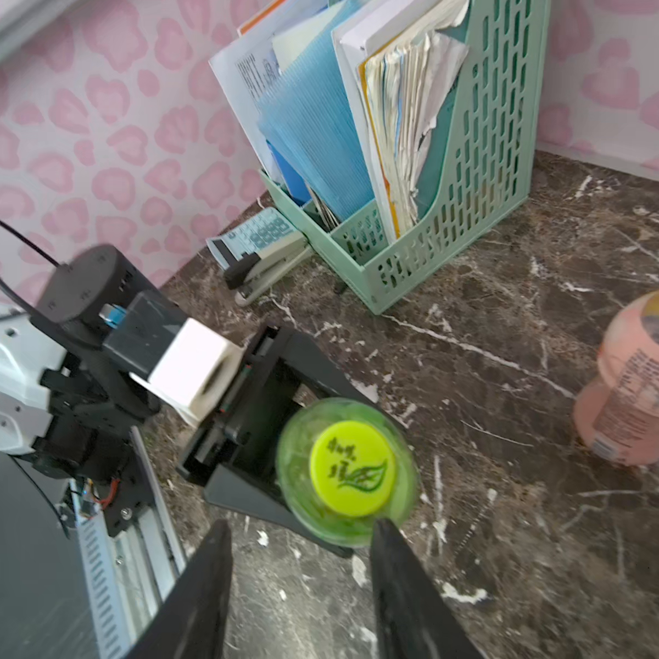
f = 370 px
1. Estimate the yellow-green cap's real width, not how big it looks in the image.
29 millimetres.
